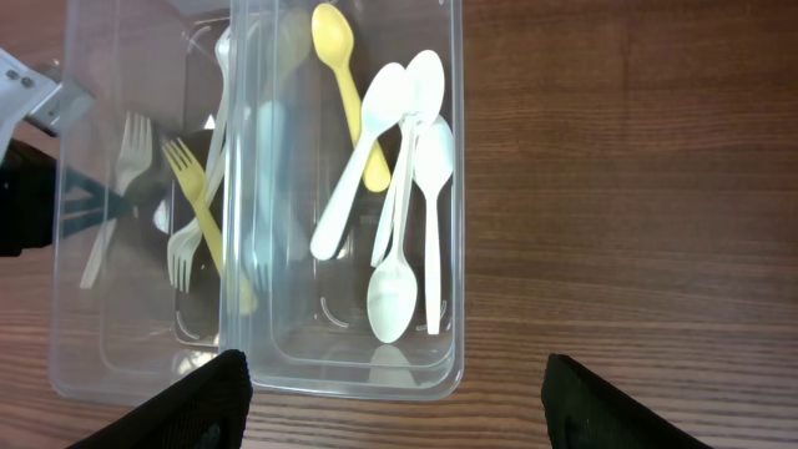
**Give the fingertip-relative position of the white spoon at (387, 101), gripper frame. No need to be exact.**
1 cm to the left, 3 cm up, 24 cm forward

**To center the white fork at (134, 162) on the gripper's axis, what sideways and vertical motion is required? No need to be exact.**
24 cm to the left, 3 cm down

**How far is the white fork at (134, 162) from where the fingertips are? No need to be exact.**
38 cm

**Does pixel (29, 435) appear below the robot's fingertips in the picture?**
yes

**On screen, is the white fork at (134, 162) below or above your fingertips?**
above

